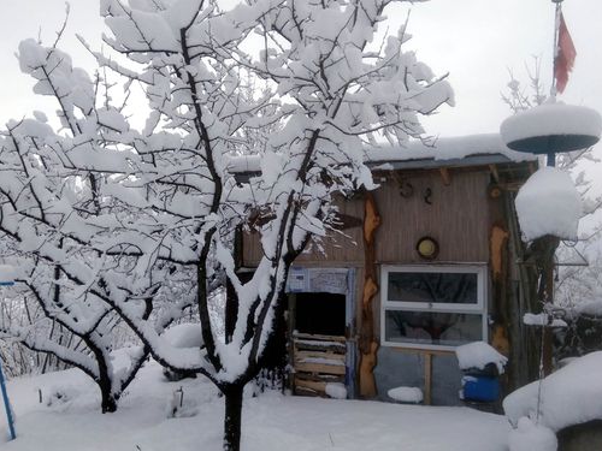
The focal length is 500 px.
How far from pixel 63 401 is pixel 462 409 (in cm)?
651

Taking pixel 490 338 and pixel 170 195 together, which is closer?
pixel 170 195

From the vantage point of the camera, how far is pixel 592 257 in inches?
912

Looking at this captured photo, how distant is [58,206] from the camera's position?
5730 mm

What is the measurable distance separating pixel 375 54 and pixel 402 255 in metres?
3.86

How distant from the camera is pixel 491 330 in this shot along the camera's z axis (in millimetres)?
7710

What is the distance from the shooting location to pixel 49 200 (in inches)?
235

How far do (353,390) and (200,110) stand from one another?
5.55m

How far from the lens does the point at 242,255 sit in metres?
9.73

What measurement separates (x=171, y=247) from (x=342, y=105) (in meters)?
2.55

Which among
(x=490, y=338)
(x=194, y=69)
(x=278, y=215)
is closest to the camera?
(x=194, y=69)

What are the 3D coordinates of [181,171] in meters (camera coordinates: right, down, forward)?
(-1.26, -0.57, 5.29)

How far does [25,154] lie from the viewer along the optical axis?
6.04 metres

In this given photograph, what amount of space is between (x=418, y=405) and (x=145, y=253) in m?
5.03

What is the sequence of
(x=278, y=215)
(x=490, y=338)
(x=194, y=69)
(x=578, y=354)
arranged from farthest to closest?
(x=578, y=354)
(x=490, y=338)
(x=278, y=215)
(x=194, y=69)

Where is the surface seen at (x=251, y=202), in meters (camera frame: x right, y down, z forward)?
(-0.59, -0.27, 5.98)

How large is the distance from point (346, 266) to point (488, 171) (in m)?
2.79

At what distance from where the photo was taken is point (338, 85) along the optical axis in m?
4.93

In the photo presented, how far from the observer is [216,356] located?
5.64 m

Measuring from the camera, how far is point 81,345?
14.7m

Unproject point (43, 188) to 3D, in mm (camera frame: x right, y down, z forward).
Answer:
(-2965, -431, 5830)

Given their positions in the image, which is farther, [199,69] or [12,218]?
[12,218]

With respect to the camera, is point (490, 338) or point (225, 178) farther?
point (490, 338)
